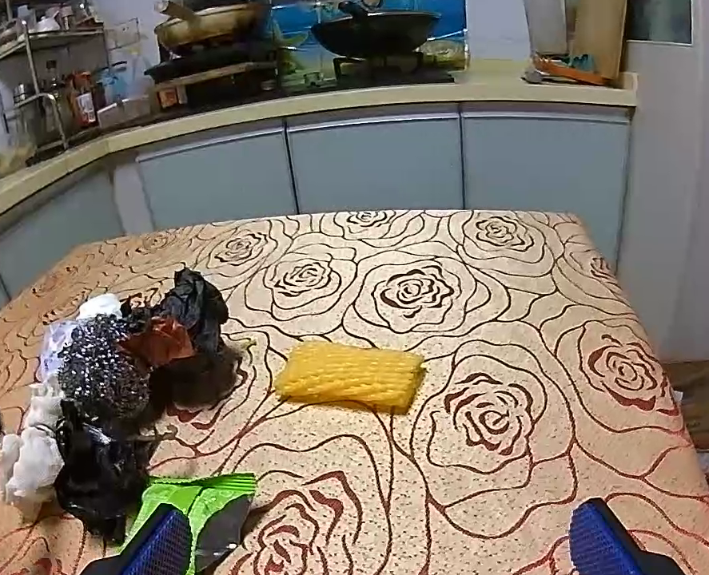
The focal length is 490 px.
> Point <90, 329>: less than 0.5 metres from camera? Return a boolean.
True
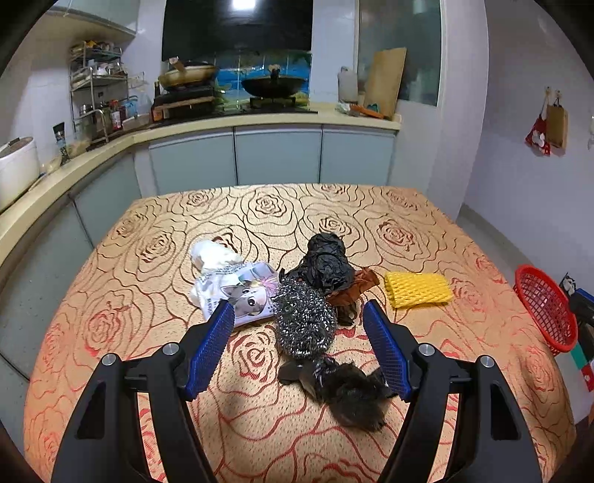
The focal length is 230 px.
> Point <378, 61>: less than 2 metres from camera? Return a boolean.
True
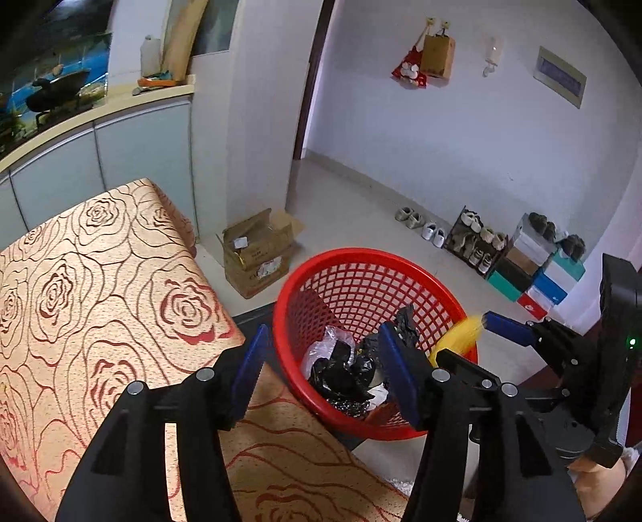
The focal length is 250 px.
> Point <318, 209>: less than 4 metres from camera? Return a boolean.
True
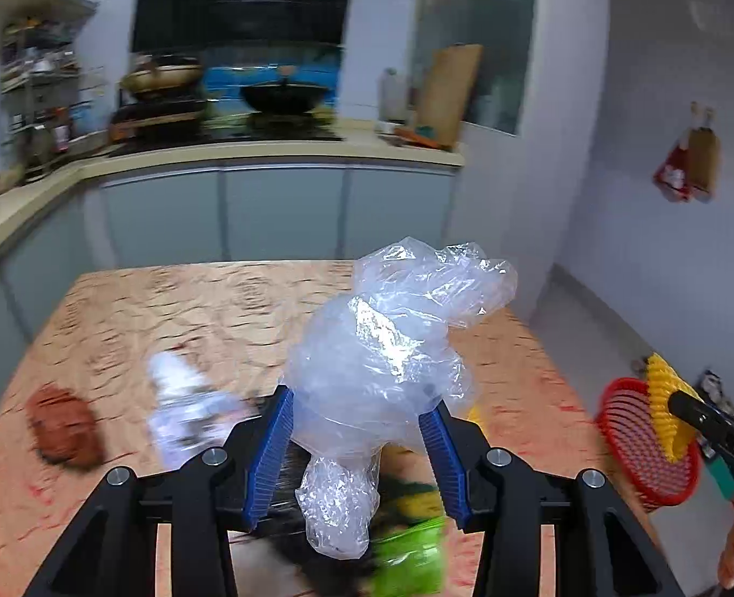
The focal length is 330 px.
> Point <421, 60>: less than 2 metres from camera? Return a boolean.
True
